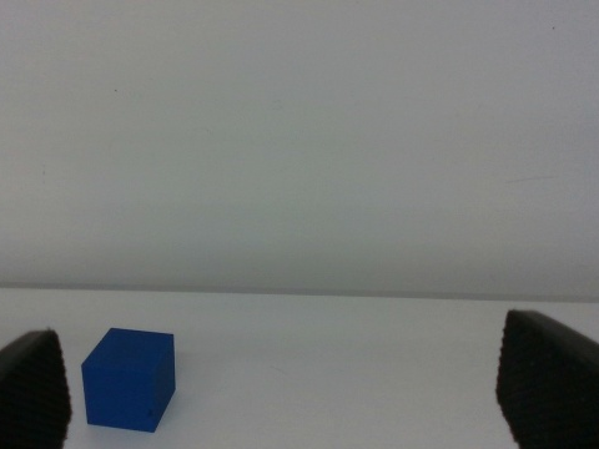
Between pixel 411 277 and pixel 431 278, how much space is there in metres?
0.02

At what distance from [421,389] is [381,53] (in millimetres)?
320

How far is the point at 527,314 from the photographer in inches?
4.50

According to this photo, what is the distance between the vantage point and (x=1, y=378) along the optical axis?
0.09 m

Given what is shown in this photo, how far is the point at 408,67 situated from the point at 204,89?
8.11 inches

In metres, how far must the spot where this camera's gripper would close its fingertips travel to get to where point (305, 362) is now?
0.39

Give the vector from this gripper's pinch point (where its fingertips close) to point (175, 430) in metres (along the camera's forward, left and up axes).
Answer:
(0.281, 0.087, -0.116)

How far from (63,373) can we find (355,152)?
0.51 m

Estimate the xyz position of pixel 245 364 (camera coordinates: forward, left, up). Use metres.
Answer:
(0.485, 0.047, -0.121)

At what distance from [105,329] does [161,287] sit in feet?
0.43

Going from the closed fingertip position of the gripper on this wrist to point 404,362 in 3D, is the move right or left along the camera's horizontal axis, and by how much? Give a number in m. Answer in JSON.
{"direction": "right", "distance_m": 0.095}

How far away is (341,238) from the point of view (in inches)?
25.16

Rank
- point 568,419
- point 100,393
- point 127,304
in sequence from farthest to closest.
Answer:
point 127,304
point 100,393
point 568,419

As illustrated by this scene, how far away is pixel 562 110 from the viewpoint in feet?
1.96

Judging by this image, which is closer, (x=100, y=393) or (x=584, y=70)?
(x=100, y=393)

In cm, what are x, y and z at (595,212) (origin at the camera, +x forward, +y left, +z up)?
(64.3, -32.1, 1.3)

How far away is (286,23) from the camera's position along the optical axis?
0.55 metres

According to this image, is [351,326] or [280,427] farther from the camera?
[351,326]

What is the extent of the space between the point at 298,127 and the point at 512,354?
493 mm

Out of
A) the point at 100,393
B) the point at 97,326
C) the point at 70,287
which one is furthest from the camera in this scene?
the point at 70,287

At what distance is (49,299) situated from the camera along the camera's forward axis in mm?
574

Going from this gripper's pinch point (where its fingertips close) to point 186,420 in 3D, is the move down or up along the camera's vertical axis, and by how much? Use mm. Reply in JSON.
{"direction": "down", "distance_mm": 112}

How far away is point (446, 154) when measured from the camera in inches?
23.98

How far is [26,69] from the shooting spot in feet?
1.81

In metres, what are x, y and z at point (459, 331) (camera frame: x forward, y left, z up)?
(0.565, -0.156, -0.104)

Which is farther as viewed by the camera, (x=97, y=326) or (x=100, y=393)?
(x=97, y=326)

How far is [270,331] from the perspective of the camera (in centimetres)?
54.0
